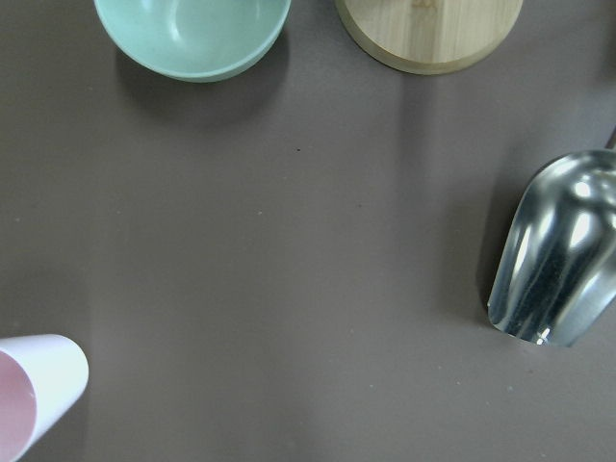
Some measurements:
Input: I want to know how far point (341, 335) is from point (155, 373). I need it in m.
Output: Somewhere around 0.147 m.
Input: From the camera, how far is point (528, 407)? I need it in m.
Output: Its depth is about 0.344 m.
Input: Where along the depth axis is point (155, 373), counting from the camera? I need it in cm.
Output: It's roughly 34.6 cm from the lens.
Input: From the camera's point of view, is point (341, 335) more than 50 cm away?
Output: no
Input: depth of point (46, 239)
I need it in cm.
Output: It's about 34.8 cm away.
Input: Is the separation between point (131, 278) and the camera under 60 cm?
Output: yes
